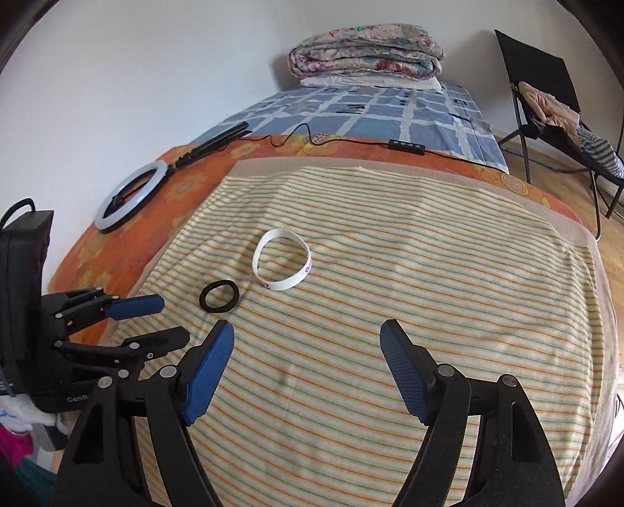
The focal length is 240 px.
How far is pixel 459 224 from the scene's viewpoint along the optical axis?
22.4 cm

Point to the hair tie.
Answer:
(219,296)

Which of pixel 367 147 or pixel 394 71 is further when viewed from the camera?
pixel 394 71

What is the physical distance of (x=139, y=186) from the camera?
0.488 metres

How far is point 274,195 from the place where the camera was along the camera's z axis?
0.295 meters

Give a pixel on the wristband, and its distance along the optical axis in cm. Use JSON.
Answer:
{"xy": [282, 260], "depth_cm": 23.5}

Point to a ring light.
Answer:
(131,197)

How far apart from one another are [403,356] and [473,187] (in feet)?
0.886

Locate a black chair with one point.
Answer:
(542,66)

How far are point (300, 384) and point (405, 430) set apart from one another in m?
0.086

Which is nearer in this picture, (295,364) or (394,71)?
(295,364)

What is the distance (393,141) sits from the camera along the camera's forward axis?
37.7 cm

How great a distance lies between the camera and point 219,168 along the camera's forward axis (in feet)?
1.453

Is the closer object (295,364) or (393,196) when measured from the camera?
(295,364)

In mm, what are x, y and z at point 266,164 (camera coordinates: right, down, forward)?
(-67, -157, 373)

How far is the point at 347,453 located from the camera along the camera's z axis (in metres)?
0.123

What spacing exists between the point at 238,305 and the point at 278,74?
1.303 metres

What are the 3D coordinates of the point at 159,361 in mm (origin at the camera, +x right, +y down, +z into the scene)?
(-144, 100, 187)

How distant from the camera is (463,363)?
14.4cm

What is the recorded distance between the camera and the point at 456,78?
897 millimetres

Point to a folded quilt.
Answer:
[365, 51]

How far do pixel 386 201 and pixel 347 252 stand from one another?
0.086 metres
